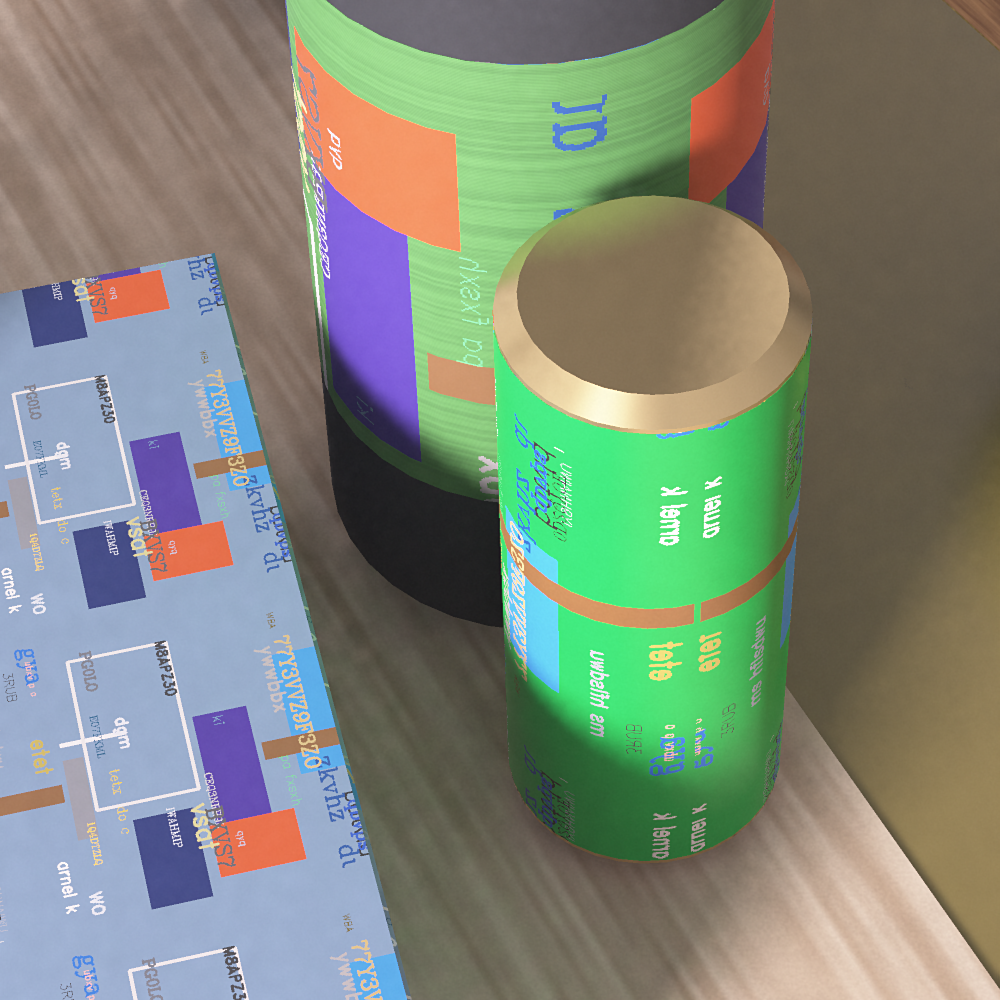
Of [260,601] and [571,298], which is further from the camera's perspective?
[260,601]

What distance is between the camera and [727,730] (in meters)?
0.602

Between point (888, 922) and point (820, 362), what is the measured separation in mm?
143

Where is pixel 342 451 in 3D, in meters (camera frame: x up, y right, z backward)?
(0.010, -0.032, -0.664)

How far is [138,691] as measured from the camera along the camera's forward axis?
0.572 metres

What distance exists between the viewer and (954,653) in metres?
0.665

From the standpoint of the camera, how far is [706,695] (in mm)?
590

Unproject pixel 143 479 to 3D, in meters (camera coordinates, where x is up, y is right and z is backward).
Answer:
(0.004, -0.065, -0.602)

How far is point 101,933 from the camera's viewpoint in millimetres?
541

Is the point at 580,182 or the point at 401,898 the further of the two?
the point at 401,898

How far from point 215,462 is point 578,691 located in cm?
7.9

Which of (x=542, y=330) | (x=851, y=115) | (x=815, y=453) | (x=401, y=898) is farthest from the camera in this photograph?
(x=851, y=115)

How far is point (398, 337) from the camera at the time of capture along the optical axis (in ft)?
2.014

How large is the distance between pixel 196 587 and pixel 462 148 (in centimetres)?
9.1

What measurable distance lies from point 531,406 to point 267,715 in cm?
7.4

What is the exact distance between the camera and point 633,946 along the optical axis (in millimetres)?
622

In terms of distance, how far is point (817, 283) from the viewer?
730 mm
